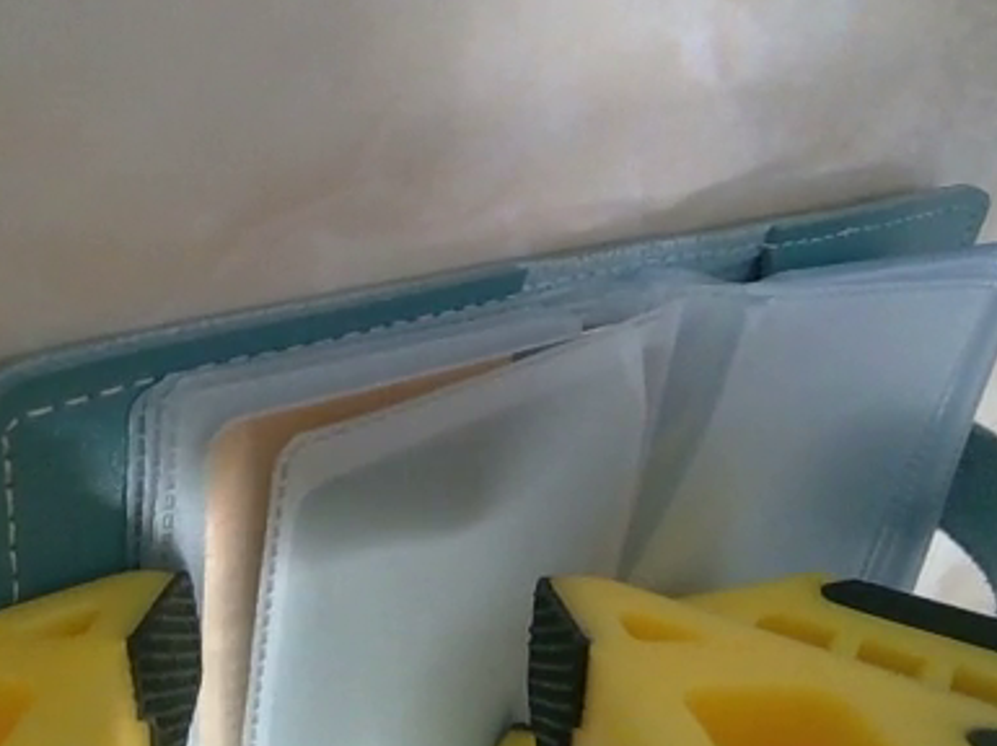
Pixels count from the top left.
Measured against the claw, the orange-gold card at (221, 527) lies left.
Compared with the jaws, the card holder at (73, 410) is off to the left.
